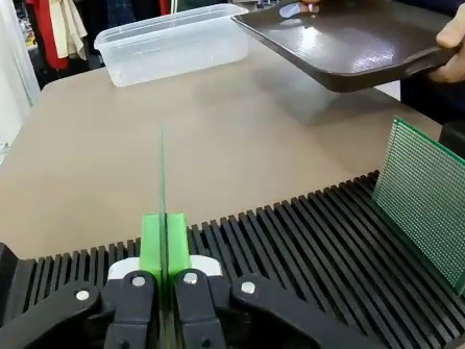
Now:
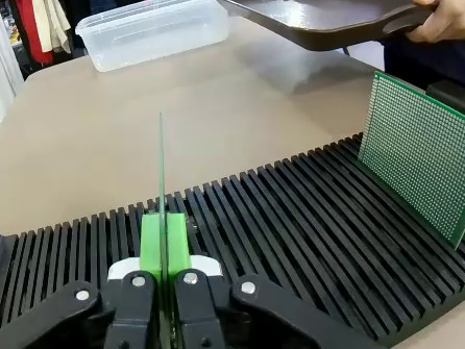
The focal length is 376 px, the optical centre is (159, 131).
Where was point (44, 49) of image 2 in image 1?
[60, 55]
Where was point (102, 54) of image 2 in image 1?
[120, 68]
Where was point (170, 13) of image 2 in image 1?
[188, 31]
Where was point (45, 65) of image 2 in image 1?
[61, 72]
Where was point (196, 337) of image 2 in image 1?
on the gripper
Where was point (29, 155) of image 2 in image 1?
[46, 173]
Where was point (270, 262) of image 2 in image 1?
hidden
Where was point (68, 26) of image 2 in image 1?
[84, 33]
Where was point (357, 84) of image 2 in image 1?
[375, 119]
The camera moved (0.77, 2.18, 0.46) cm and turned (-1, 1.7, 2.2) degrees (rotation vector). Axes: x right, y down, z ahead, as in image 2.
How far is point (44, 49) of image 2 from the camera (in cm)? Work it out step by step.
Same point in image 1: (60, 55)
Lens distortion: too large to triangulate
Depth by eye ~ 196.2 cm
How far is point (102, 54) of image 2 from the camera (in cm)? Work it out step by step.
Same point in image 1: (120, 68)
Lens distortion: small
Without the rotation = (120, 68) rotated by (1, -1.7, -2.2) degrees = (106, 63)
Parallax in y = 63 - 54 = 9 px, too small to triangulate
Depth by eye ~ 74.5 cm
